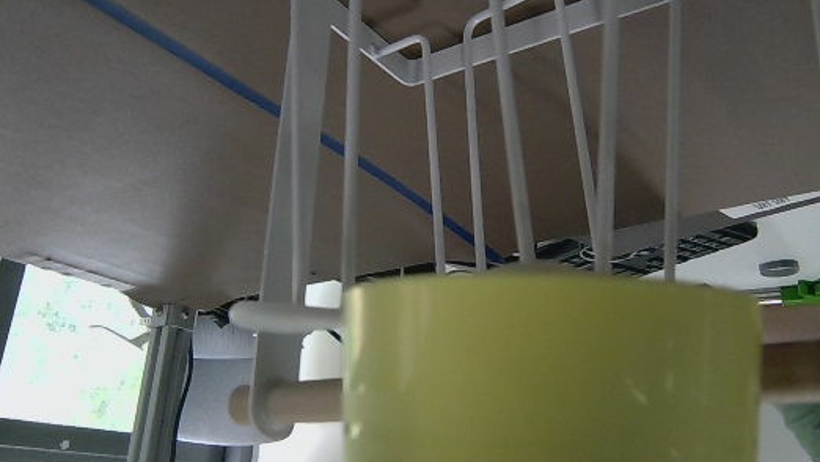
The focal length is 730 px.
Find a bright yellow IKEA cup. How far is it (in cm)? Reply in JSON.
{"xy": [553, 426], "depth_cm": 10.5}
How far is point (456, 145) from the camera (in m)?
0.425
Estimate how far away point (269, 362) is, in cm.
23.1
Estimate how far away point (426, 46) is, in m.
0.309
